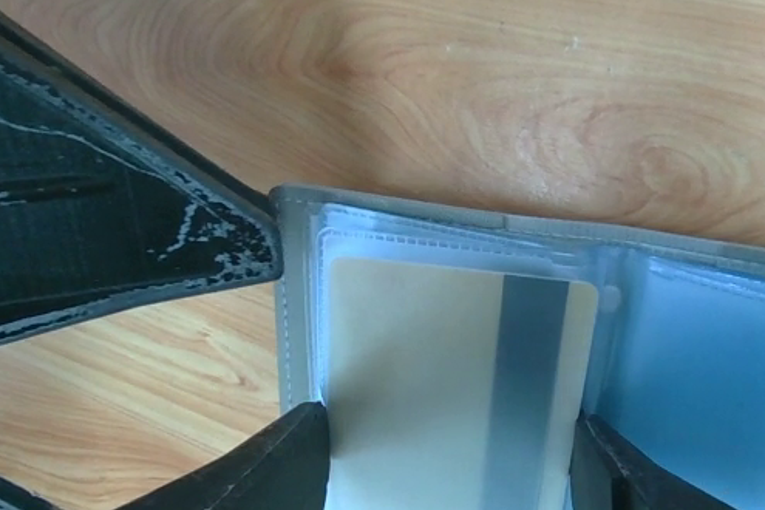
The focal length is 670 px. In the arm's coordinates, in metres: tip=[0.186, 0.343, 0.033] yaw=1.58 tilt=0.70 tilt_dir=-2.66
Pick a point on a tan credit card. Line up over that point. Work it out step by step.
Tan credit card: pixel (430, 393)
Where the gripper would land: (448, 422)
Offset right in the picture ≈ -0.001 m
Offset up in the picture ≈ 0.010 m
Picture right, in the arm's axes = (cos(yaw), sin(yaw)) = (cos(1.58), sin(1.58)) = (-0.009, 1.000)
Picture up, in the arm's axes = (-sin(yaw), cos(yaw)) = (-1.000, -0.009)
Move = offset right × picture right + offset up × picture up = -0.001 × (-0.009, 1.000) + 0.010 × (-1.000, -0.009) = (-0.010, -0.001) m
Goal = tip + move = (0.186, 0.343) + (-0.010, -0.001) = (0.176, 0.342) m
Distance to move = √((-0.010)² + (-0.001)²) = 0.010 m
Lined up before the move (within 0.02 m)? 0.010 < 0.02, so yes
